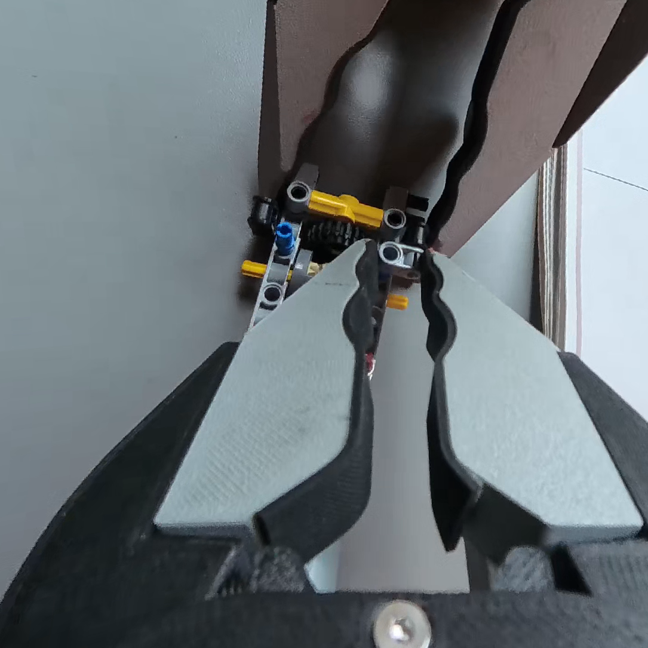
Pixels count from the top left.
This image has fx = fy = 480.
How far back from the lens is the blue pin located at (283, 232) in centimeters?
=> 15.0 centimetres.
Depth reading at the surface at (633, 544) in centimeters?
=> Somewhere near 5.8 centimetres.
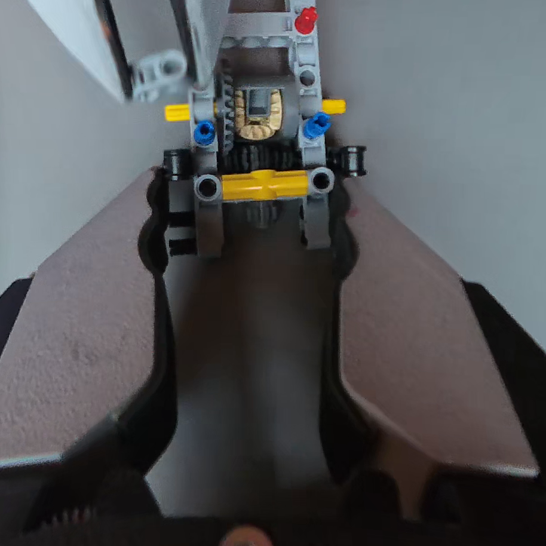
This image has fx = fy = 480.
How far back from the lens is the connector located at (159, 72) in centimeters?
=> 11.0 centimetres.
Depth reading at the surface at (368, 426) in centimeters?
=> Somewhere near 7.1 centimetres.
